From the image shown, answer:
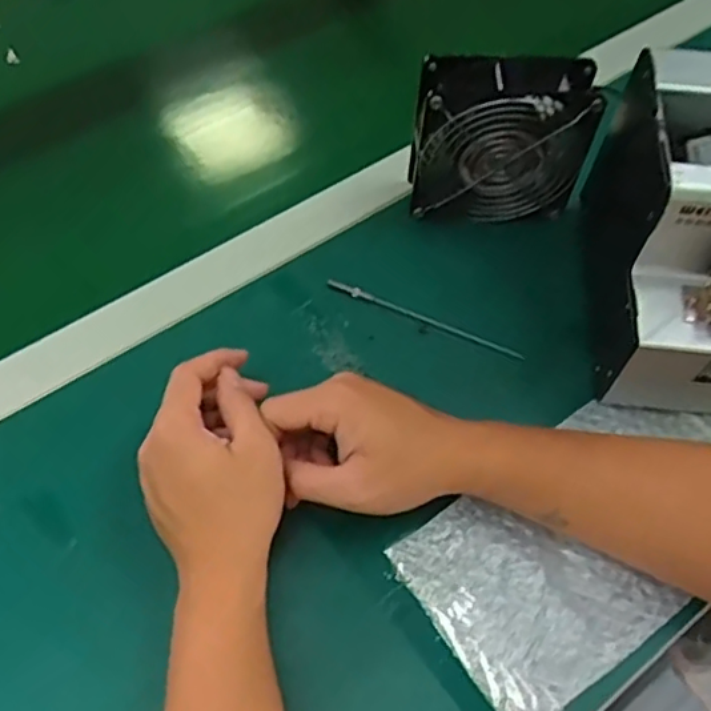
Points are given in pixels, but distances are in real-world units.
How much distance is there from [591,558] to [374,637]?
0.134 metres

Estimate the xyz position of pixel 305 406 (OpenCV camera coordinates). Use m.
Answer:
(-0.028, 0.028, 0.420)

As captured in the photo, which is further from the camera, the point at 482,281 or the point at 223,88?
the point at 223,88

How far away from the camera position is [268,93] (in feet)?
5.947

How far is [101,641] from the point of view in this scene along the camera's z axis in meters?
0.420

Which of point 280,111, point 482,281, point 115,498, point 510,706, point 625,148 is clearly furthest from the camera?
point 280,111

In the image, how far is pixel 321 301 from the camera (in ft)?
1.762

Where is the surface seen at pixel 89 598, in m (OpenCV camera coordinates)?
(-0.151, 0.138, 0.428)

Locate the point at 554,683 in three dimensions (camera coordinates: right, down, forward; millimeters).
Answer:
(107, 177, 407)

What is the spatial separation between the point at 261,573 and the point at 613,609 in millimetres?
200

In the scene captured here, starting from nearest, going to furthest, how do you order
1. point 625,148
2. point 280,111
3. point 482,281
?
point 625,148, point 482,281, point 280,111

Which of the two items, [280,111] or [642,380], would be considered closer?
[642,380]

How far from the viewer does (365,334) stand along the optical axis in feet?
1.738

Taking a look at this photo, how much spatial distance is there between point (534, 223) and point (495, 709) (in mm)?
350

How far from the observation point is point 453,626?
1.396 feet

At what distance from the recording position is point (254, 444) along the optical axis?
0.407m

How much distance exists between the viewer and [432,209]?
0.578m

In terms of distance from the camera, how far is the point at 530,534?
1.461 feet

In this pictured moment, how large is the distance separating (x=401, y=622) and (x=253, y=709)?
0.096 metres

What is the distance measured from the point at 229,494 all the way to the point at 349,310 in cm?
18.5

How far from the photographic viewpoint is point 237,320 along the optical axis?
1.698ft

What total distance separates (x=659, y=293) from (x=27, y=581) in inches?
15.85

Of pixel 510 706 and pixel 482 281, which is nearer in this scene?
pixel 510 706
